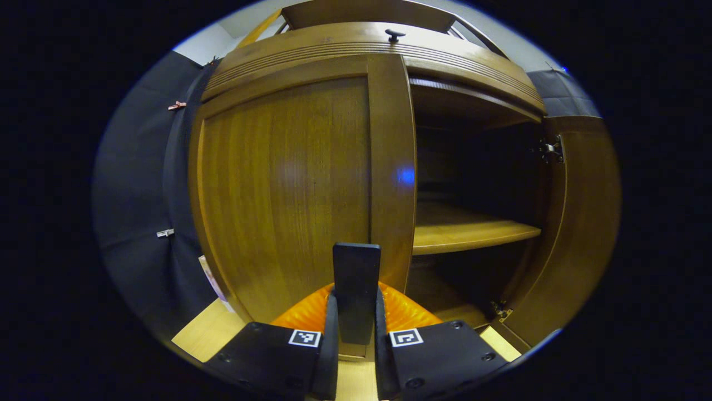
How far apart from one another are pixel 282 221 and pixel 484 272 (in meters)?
0.468

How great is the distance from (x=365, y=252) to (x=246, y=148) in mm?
168

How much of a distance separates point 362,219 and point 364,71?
16.1 cm

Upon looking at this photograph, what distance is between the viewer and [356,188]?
0.151 m

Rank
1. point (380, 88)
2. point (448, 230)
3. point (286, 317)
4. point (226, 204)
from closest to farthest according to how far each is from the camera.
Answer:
point (286, 317)
point (380, 88)
point (226, 204)
point (448, 230)

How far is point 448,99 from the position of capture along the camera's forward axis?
0.196 metres

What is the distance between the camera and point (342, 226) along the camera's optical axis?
0.161m

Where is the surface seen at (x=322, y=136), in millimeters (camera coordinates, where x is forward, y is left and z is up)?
(145, 28, 67)

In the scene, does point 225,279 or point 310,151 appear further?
point 225,279

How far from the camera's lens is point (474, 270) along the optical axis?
0.378 meters

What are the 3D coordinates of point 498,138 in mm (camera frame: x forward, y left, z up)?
(273, -321, 164)

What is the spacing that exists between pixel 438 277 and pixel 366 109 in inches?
23.86

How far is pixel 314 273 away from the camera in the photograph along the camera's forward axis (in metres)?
0.176

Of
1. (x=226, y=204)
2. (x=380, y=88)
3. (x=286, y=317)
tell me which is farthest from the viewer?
(x=226, y=204)

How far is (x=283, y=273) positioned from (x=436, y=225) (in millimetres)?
235

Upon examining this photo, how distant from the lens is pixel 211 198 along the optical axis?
17.7 centimetres

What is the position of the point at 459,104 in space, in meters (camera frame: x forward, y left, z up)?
(0.206, -0.167, 0.180)

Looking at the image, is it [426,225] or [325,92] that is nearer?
[325,92]

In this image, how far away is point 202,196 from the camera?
0.177 m

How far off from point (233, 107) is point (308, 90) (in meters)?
0.109

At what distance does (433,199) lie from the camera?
1.624 feet

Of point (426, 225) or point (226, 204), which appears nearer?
point (226, 204)

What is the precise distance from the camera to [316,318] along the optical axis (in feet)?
0.276
